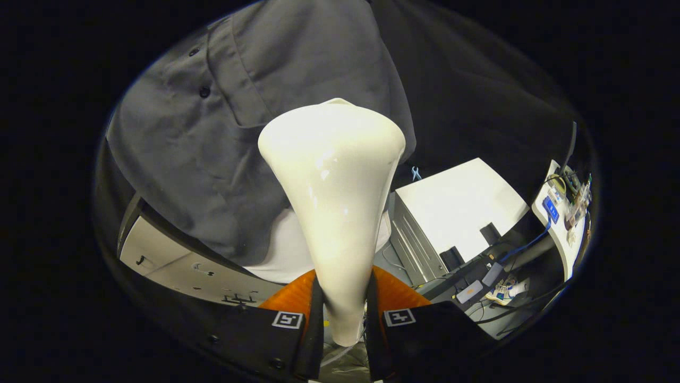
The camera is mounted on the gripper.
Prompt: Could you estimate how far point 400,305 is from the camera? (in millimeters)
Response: 71 mm

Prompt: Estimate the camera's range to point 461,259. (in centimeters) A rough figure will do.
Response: 41 cm

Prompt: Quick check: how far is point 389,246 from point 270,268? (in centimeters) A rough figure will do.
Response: 116 cm

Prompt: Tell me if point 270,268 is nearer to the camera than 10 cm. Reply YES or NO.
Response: NO

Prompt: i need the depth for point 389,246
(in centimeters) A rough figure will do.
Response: 129 cm

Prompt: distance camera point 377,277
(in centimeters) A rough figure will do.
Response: 11 cm

